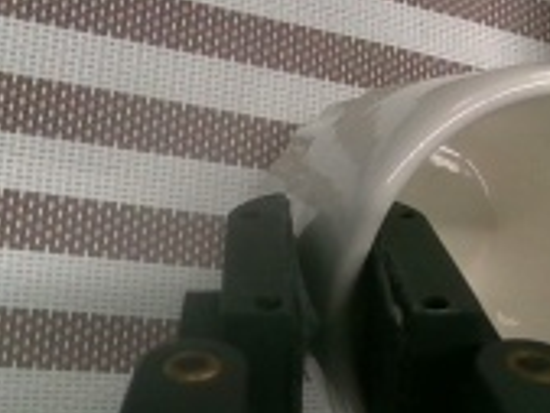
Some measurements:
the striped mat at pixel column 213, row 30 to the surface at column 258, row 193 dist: 3.7cm
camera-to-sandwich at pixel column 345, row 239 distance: not visible
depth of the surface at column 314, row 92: 16.1cm
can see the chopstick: no
